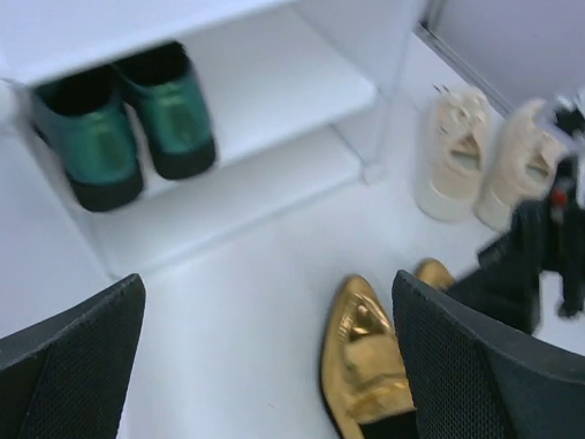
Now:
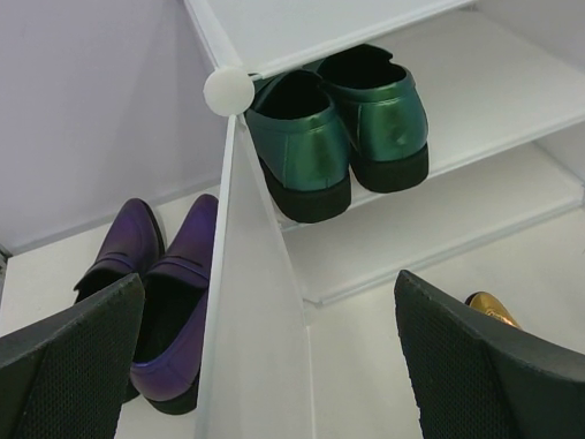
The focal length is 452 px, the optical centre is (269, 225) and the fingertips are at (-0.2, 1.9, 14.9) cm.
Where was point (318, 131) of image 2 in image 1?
[100, 129]
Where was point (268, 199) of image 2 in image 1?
[53, 193]
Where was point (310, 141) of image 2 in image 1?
[93, 137]
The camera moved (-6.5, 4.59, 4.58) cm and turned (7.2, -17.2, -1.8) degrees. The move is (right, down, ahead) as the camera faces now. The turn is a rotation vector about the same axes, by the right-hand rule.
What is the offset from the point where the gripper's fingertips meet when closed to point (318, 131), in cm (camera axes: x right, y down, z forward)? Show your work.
Same point in image 1: (100, 129)
Lens distortion: small
Without the rotation = (100, 129) rotated by (-7.2, 17.2, 1.8) degrees = (247, 189)
Parallax in x = 247 - 318 = -71 px
Pixels from centre = 247 - 269 = -22 px
Depth = (focal length * move right - pixels from centre * move ahead) / parallax = (452 * (-6.5) - (-22) * 4.58) / (-71) = (-2938 - (-100.76)) / (-71) = -2837.24 / (-71) = 40.0 cm
Right of the camera = (x - centre x) * depth / focal length = (318 - 269) * 40.0 / 452 = 4.3 cm
Down from the camera = (y - centre y) * depth / focal length = (131 - 225) * 40.0 / 452 = -8.3 cm
From the fingertips = (right, down, depth) - fingertips = (4.3, -8.3, 40.0) - (-0.2, 1.9, 14.9) = (4.5, -10.2, 25.1) cm
Is that point where the fingertips would close? no
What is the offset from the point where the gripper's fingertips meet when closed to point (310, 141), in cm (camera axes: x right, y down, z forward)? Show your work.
Same point in image 1: (93, 137)
Lens distortion: small
Without the rotation = (93, 137) rotated by (-7.2, 17.2, 1.8) degrees = (240, 196)
Parallax in x = 240 - 310 = -70 px
Pixels from centre = 240 - 269 = -29 px
Depth = (focal length * move right - pixels from centre * move ahead) / parallax = (452 * (-6.5) - (-29) * 4.58) / (-70) = (-2938 - (-132.82)) / (-70) = -2805.18 / (-70) = 40.1 cm
Right of the camera = (x - centre x) * depth / focal length = (310 - 269) * 40.1 / 452 = 3.6 cm
Down from the camera = (y - centre y) * depth / focal length = (141 - 225) * 40.1 / 452 = -7.5 cm
From the fingertips = (right, down, depth) - fingertips = (3.6, -7.5, 40.1) - (-0.2, 1.9, 14.9) = (3.8, -9.4, 25.2) cm
Is that point where the fingertips would close? no
